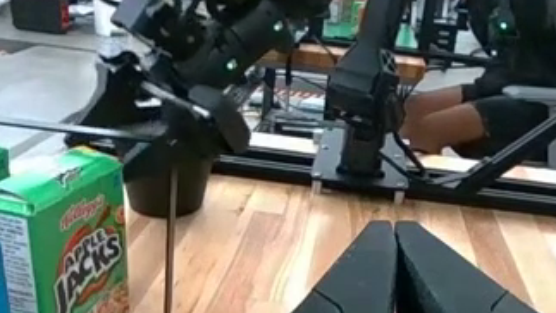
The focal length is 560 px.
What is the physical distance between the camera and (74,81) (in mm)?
3912

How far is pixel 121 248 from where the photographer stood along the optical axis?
0.366m

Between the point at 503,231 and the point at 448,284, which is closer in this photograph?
the point at 448,284

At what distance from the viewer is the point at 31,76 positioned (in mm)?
3965

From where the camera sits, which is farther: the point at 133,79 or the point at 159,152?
the point at 133,79

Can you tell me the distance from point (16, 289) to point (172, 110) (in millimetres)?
183

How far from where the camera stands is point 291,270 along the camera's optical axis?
1.798ft

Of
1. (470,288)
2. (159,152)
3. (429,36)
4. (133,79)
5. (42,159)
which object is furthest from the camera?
(429,36)

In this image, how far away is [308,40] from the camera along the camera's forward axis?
1.767 metres

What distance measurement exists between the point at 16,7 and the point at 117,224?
5.239 m

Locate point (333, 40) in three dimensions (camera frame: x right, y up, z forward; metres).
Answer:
(0.178, 0.368, 1.758)

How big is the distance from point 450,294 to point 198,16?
43.9 centimetres

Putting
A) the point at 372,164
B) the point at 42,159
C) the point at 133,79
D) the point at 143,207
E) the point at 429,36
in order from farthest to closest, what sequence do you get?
the point at 429,36, the point at 372,164, the point at 143,207, the point at 133,79, the point at 42,159

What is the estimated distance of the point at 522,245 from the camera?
62.0cm

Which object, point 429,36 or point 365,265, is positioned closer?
point 365,265

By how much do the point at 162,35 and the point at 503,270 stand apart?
1.341 ft

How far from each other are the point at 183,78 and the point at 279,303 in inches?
8.36

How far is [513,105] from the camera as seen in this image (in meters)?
1.516

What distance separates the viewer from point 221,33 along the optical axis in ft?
1.570

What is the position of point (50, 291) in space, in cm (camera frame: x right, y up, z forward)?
(-11.8, -7.1, 30.9)

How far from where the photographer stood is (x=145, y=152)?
450mm

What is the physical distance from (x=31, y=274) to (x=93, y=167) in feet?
0.224

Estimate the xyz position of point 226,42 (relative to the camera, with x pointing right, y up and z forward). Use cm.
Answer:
(-4.2, 9.8, 48.3)
